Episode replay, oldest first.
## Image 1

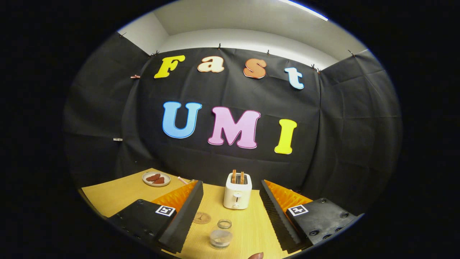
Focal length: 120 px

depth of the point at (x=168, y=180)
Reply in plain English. The point at (x=168, y=180) sits about 64.4 centimetres away.
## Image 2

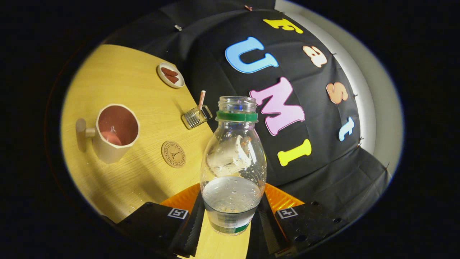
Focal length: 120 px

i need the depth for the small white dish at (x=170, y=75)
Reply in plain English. 51.8 centimetres from the camera.
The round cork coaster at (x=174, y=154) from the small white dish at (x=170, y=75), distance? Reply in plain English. Approximately 53.0 centimetres.
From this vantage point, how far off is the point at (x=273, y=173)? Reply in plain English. Depth: 84.3 centimetres.
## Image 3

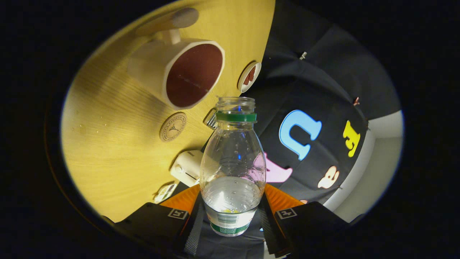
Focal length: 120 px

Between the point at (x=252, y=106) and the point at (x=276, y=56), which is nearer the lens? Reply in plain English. Closer: the point at (x=252, y=106)
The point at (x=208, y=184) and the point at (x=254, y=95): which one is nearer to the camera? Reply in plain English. The point at (x=208, y=184) is closest.
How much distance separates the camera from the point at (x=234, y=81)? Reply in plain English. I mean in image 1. Somewhere near 83.8 centimetres.
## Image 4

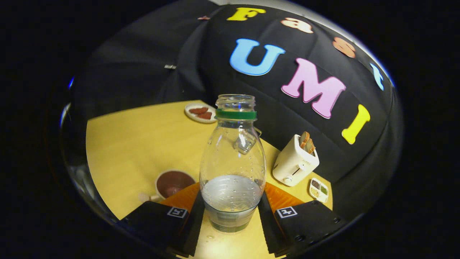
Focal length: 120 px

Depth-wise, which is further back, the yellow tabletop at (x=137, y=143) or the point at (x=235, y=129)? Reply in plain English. the yellow tabletop at (x=137, y=143)
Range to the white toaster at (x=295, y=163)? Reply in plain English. Roughly 33.1 centimetres.
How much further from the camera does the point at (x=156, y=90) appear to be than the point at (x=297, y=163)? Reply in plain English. Approximately 43.5 centimetres.
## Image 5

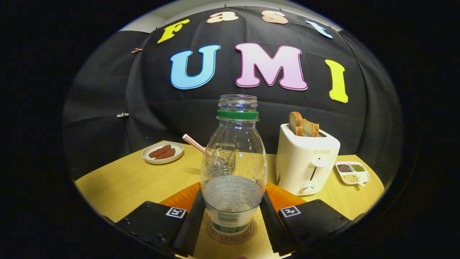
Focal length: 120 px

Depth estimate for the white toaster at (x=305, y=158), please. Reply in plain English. Depth: 18.0 centimetres.
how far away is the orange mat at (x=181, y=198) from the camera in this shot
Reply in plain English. Approximately 9.2 centimetres.
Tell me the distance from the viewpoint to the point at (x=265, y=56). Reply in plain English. The camera is 42.8 centimetres from the point at (x=265, y=56).
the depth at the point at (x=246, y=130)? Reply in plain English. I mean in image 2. Maybe 9.1 centimetres.
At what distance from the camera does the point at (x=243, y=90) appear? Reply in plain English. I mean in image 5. It's about 50.1 centimetres away.
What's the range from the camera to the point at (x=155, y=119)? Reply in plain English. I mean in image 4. Looks like 45.6 centimetres.
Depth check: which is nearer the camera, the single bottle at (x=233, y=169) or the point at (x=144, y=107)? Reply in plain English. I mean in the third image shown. The single bottle at (x=233, y=169) is nearer.
